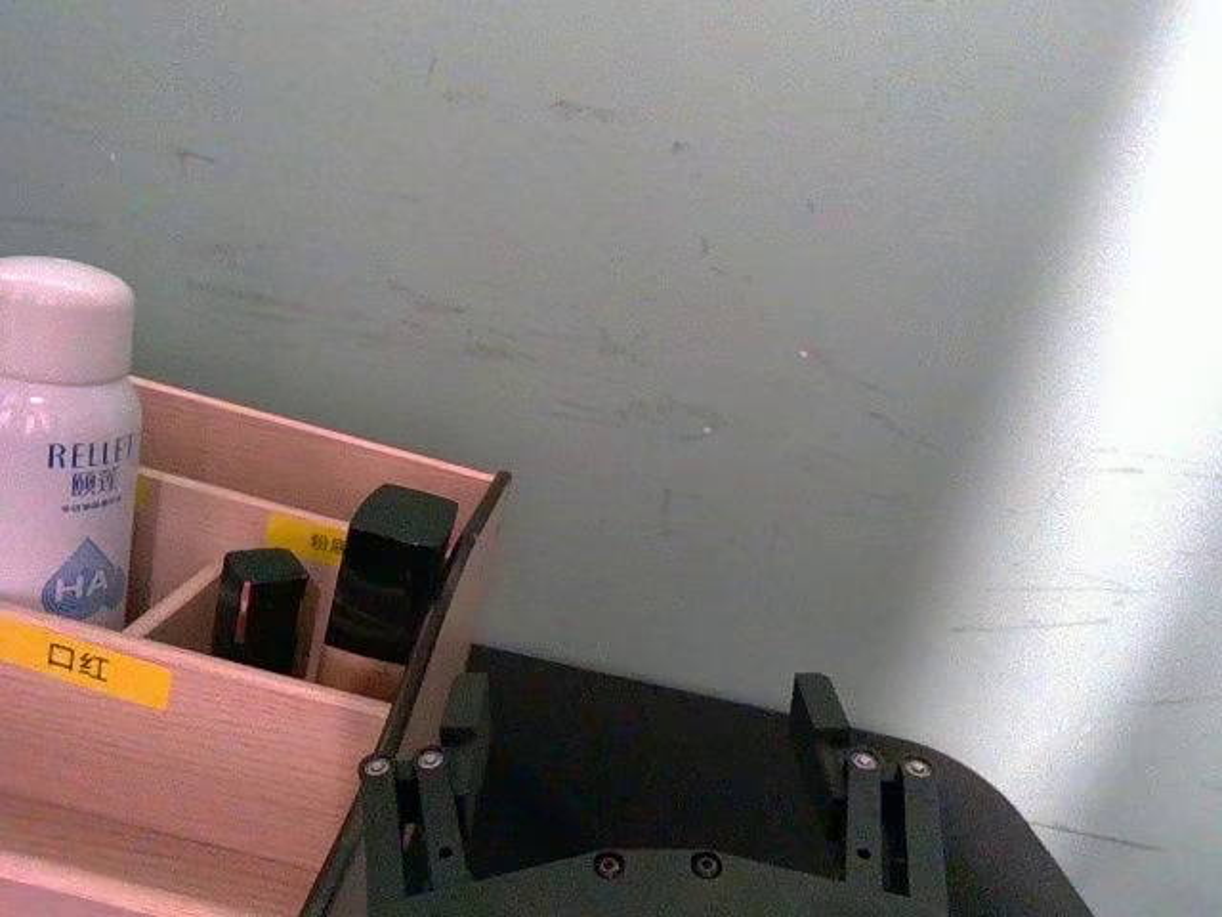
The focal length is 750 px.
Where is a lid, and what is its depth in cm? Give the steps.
Pixel: (65, 310)
Endpoints: (66, 260), (66, 383)
Size in pixels = 383 - 260 = 123 px
Actual size ≈ 3.4 cm
Depth = focal length · actual size / size in pixels = 750 · 3.4 / 123 = 20.7 cm
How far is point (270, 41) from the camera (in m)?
0.34
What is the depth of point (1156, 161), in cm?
36.1
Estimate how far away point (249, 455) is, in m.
0.30
